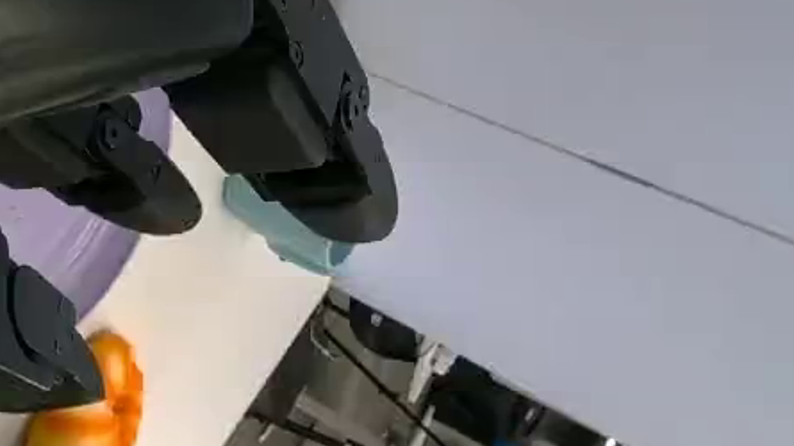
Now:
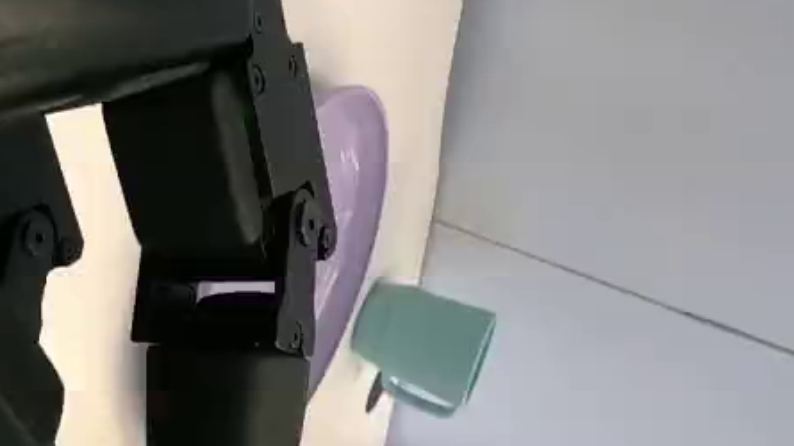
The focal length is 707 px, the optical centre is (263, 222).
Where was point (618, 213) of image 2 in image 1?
[517, 54]
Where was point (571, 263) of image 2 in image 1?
[477, 108]
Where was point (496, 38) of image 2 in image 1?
out of view
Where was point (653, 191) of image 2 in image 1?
[552, 30]
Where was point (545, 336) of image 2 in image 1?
[460, 183]
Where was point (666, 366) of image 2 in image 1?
[578, 216]
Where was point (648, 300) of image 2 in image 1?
[556, 149]
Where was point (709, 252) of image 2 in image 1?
[613, 98]
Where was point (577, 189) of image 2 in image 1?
[474, 28]
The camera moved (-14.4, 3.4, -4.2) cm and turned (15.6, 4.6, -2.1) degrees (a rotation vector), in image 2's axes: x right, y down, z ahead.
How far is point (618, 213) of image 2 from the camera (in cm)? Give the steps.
Same point in image 1: (517, 54)
Lens distortion: small
Without the rotation = (517, 54) rotated by (-15.6, -4.6, 2.1) degrees = (451, 259)
Disparity in x = 451 - 618 = -167 px
Pixels from centre = 451 - 263 = 188 px
Depth = (focal length * move right - pixels from centre * move ahead) / disparity = (707 * (-14.4) - 188 * (-4.2)) / (-167) = (-10180.8 - (-789.6)) / (-167) = -9391.2 / (-167) = 56.2 cm
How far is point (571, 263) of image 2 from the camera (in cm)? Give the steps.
Same point in image 1: (477, 108)
Lens distortion: small
Without the rotation = (477, 108) rotated by (-15.6, -4.6, 2.1) degrees = (416, 309)
Disparity in x = 416 - 571 = -155 px
Pixels from centre = 416 - 263 = 153 px
Depth = (focal length * move right - pixels from centre * move ahead) / disparity = (707 * (-14.4) - 153 * (-4.2)) / (-155) = (-10180.8 - (-642.6)) / (-155) = -9538.2 / (-155) = 61.5 cm
